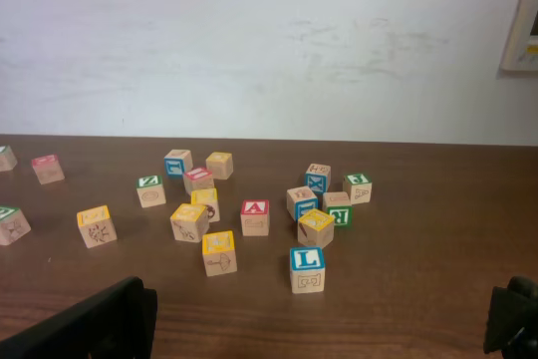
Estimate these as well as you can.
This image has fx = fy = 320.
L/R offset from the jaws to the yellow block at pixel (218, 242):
Left by 3.4 inches.
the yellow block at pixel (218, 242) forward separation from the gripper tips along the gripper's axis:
7.6 inches.
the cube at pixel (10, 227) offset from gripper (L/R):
Left by 13.1 inches.
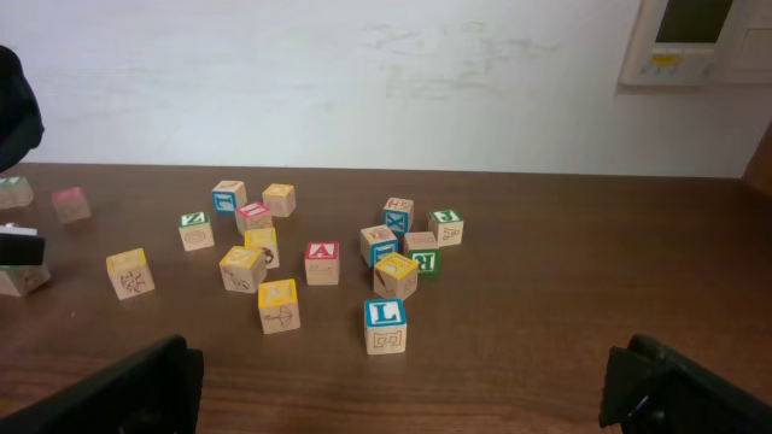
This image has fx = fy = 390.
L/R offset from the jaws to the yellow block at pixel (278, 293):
Left by 3.4 inches.
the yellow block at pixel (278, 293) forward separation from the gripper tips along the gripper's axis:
7.6 inches.
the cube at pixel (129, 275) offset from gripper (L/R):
Left by 9.2 inches.
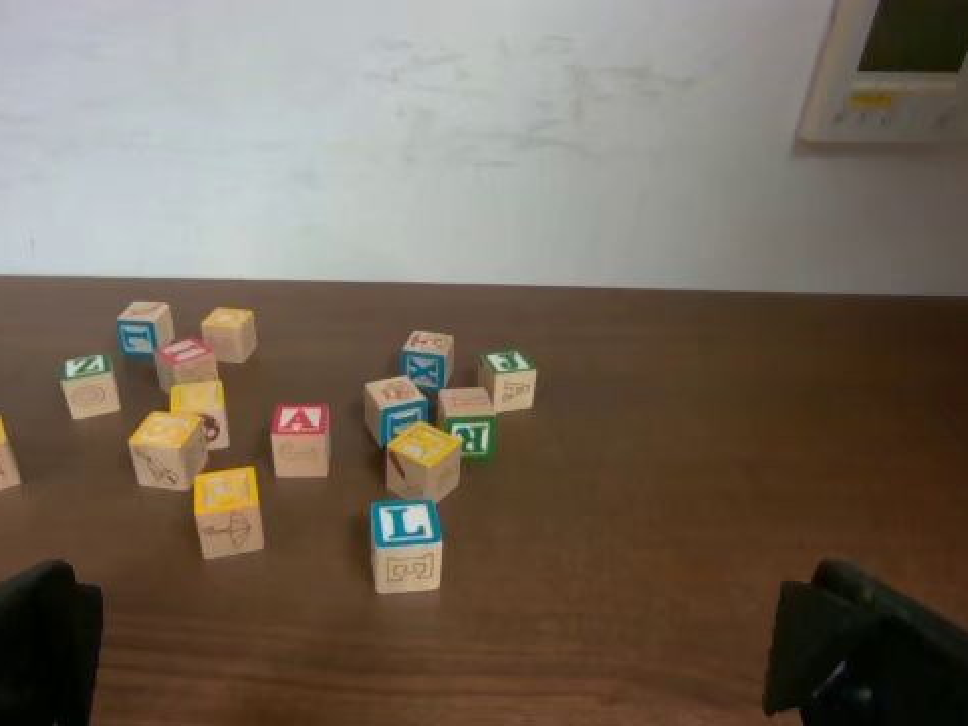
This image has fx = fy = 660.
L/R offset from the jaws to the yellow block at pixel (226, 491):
Left by 3.4 inches.
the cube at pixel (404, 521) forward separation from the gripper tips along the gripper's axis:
6.8 inches.
